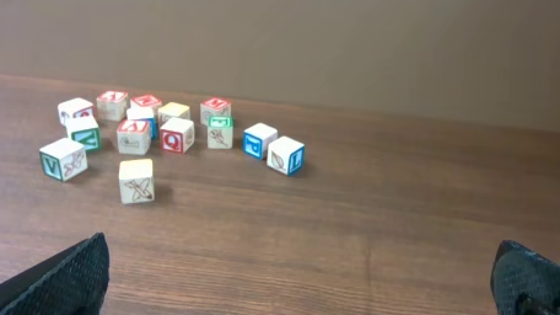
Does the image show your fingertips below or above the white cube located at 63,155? The fingertips appear below the white cube located at 63,155 in the image.
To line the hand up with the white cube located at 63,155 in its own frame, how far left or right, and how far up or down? It's 24.0 cm to the left and 13.2 cm down in the gripper's frame.
